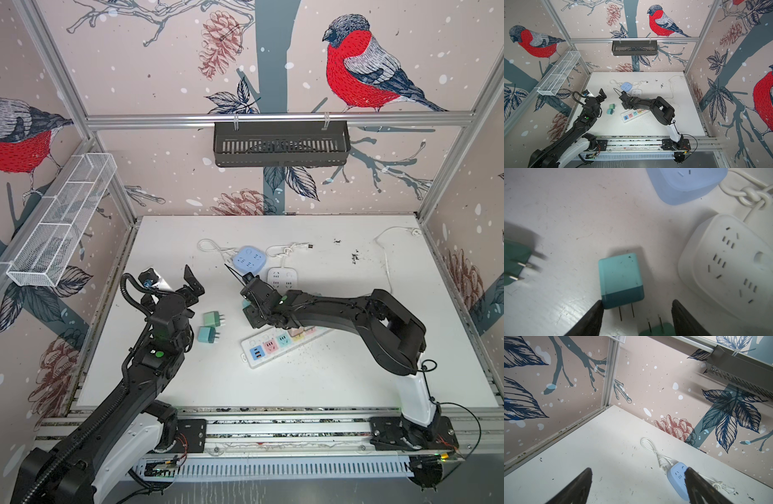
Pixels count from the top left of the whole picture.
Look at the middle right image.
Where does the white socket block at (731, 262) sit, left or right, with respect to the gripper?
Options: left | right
right
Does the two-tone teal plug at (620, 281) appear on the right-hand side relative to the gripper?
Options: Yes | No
No
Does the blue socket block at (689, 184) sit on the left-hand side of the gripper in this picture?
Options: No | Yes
No
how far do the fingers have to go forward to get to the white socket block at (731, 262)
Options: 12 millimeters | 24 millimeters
24 millimeters
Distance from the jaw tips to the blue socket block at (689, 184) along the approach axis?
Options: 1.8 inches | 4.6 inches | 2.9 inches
2.9 inches
